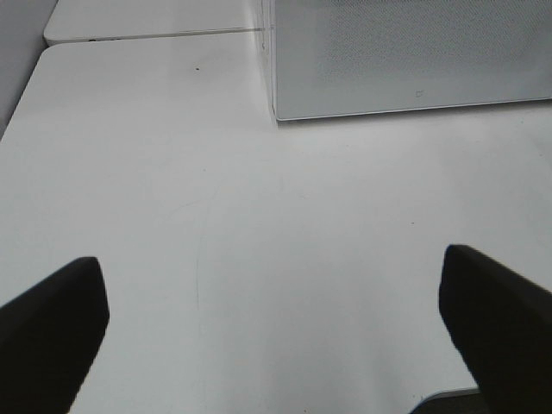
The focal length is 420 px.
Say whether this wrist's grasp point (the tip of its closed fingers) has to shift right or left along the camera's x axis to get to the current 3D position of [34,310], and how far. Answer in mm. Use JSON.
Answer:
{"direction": "left", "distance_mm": 49}

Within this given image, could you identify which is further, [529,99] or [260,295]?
[529,99]

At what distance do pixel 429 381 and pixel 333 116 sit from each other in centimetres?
31.2

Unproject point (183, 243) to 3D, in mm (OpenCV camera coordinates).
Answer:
(-92, 56, 429)

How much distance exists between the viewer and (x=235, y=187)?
477 mm

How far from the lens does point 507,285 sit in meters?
0.094

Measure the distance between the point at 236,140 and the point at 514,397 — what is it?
0.461 metres

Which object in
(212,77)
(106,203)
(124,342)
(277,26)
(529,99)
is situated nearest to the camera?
(124,342)

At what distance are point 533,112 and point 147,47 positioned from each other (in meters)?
0.558

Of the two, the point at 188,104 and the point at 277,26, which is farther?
the point at 188,104

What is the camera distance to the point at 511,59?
1.610 ft

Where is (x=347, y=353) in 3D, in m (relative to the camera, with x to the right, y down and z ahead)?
(0.060, 0.136, 0.354)

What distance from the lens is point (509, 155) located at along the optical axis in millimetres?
496

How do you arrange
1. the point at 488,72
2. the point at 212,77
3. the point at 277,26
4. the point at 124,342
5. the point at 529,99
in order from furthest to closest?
the point at 212,77 → the point at 529,99 → the point at 488,72 → the point at 277,26 → the point at 124,342

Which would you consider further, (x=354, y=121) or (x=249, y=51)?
(x=249, y=51)

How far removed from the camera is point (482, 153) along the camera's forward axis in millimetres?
499

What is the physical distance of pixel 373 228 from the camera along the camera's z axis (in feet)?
1.429

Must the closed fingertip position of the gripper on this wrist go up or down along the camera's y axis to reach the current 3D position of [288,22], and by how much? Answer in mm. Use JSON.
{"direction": "up", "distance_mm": 197}

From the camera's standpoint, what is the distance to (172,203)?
1.523 feet

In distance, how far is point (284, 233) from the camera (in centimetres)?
43.4

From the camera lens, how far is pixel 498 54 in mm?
484

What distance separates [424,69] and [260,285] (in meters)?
0.306

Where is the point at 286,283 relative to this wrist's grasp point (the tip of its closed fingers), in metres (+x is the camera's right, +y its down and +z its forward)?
(0.011, 0.057, 0.276)

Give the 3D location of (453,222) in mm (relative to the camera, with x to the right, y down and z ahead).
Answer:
(182, 35, 436)

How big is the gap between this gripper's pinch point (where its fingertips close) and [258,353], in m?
0.258

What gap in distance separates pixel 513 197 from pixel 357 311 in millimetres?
221

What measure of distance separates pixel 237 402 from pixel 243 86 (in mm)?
410
